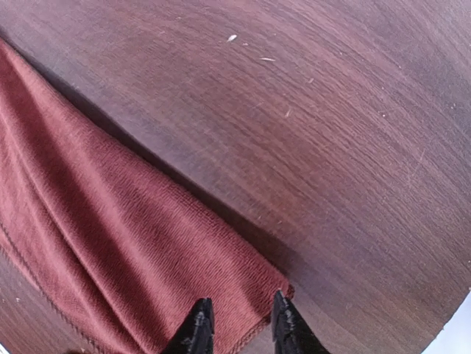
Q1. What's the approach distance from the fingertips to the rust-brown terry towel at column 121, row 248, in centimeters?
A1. 4 cm

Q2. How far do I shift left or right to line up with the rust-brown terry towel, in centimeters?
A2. left 7 cm

